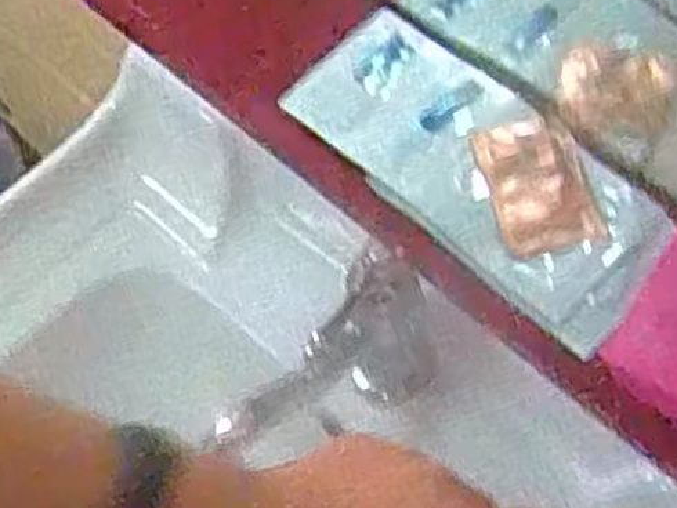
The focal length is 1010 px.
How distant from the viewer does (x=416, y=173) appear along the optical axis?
488mm

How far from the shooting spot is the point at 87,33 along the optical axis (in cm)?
136.4

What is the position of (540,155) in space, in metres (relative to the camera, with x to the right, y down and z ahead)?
(0.096, -0.046, 0.491)

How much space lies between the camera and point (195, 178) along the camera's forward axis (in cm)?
79.0

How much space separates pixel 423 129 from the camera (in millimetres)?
498

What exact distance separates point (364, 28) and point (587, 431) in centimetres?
33.5

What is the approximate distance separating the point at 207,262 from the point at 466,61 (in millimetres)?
336

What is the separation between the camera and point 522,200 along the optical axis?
1.572 ft

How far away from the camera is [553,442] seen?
0.707 metres

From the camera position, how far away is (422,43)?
1.717 ft

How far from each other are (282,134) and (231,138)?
281 millimetres

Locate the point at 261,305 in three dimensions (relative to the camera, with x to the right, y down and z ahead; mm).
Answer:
(-60, 41, 791)

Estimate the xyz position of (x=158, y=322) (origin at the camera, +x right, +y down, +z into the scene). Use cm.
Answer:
(-14.2, 5.4, 78.9)

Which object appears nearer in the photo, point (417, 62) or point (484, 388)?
point (417, 62)

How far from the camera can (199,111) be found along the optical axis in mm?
784

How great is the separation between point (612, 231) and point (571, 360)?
0.065 m

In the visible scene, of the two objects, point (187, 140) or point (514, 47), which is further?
point (187, 140)

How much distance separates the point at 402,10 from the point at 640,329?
0.204 m

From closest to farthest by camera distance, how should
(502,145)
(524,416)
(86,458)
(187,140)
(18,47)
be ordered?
(86,458) → (502,145) → (524,416) → (187,140) → (18,47)

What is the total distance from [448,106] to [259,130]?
95 mm

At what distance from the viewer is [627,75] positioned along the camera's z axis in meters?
0.510

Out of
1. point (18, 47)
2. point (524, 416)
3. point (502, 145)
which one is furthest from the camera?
point (18, 47)

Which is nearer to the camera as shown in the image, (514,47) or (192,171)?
(514,47)
